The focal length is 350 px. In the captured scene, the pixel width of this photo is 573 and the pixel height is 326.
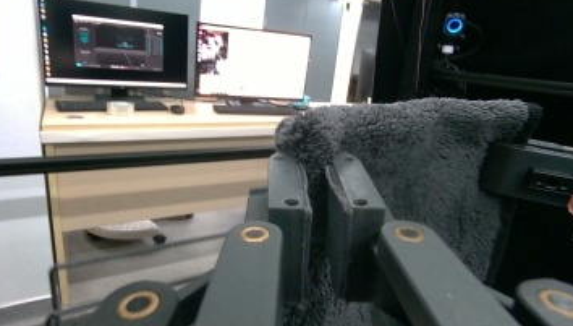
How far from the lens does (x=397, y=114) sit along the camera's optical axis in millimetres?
140

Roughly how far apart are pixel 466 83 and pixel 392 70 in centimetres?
29.5

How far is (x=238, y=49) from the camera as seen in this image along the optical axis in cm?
173.8

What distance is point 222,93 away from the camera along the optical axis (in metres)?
1.780

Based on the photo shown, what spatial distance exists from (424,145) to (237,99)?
1727 millimetres

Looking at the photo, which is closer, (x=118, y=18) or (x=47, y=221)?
(x=47, y=221)

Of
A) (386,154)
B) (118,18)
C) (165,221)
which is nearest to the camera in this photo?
(386,154)

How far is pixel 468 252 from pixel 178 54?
1.711m

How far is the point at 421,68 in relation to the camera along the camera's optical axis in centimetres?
146.8

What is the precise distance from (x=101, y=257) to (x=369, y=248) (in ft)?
6.172

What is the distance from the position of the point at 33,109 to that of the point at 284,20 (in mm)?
4113

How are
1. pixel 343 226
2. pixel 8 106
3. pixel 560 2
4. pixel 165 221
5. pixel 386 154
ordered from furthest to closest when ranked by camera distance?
pixel 165 221
pixel 560 2
pixel 8 106
pixel 386 154
pixel 343 226

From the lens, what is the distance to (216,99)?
5.943 feet

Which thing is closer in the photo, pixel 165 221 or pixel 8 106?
pixel 8 106

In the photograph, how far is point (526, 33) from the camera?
4.167ft

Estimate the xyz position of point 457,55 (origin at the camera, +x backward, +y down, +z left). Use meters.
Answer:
(-1.461, -0.442, -0.704)

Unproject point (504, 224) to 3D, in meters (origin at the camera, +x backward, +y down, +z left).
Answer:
(-0.185, 0.032, -0.113)

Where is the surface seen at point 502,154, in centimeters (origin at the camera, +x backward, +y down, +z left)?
(-16.6, -0.4, -10.1)

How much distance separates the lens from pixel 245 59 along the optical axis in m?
1.769

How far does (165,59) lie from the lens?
5.412 feet

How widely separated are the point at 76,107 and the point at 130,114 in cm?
20.3

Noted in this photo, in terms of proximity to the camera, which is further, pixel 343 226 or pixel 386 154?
pixel 386 154

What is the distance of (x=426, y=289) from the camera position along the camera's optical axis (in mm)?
55
